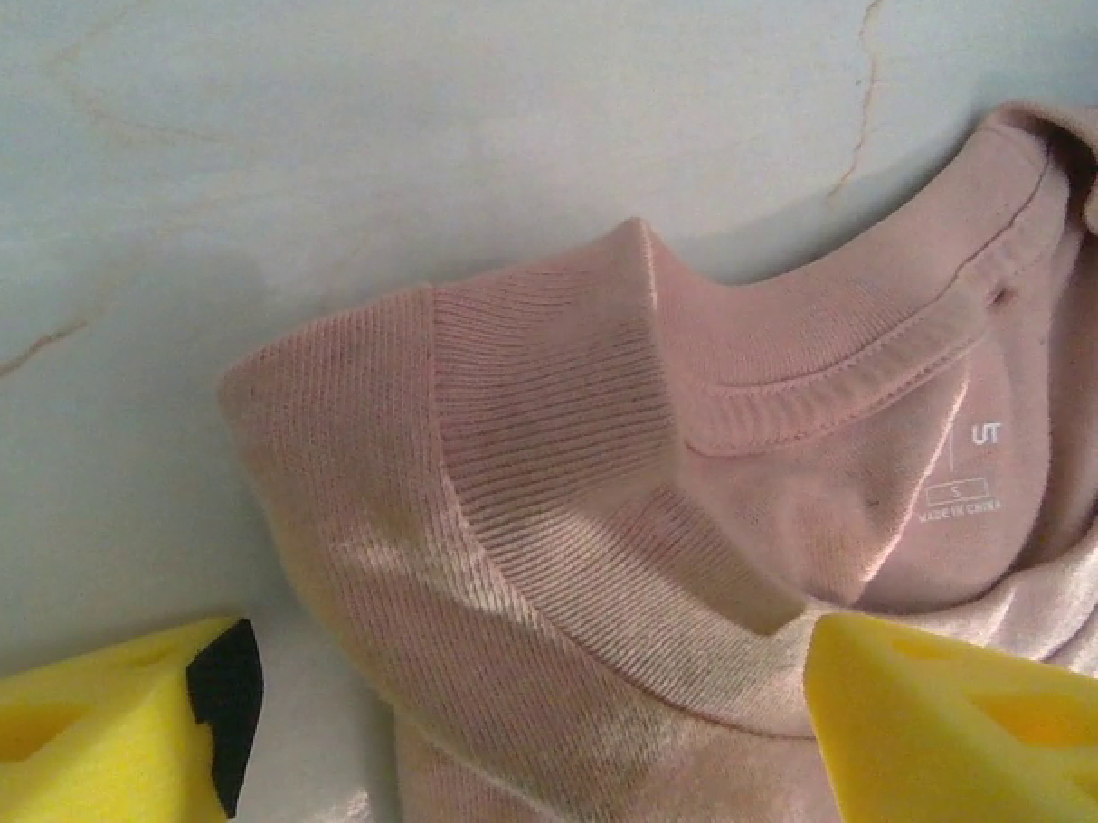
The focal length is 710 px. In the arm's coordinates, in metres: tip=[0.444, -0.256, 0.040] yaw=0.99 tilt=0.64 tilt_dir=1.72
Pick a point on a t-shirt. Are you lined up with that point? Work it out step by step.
T-shirt: at (766, 487)
Spot straight below the gripper: (532, 652)
Error right in the image ≈ 0.035 m
Error up in the image ≈ 0.019 m
Image right, in the arm's axes = (cos(yaw), sin(yaw)) = (cos(0.99), sin(0.99)) = (0.549, 0.836)
Image up, in the arm's axes = (-sin(yaw), cos(yaw)) = (-0.836, 0.549)
Move = error right × image right + error up × image up = 0.035 × (0.549, 0.836) + 0.019 × (-0.836, 0.549) = (0.003, 0.040) m
Target = tip + move = (0.444, -0.256) + (0.003, 0.040) = (0.447, -0.216) m
Length of the move = √(0.003² + 0.040²) = 0.040 m
Lined up (within 0.02 m)? 0.040 ≥ 0.02, so no
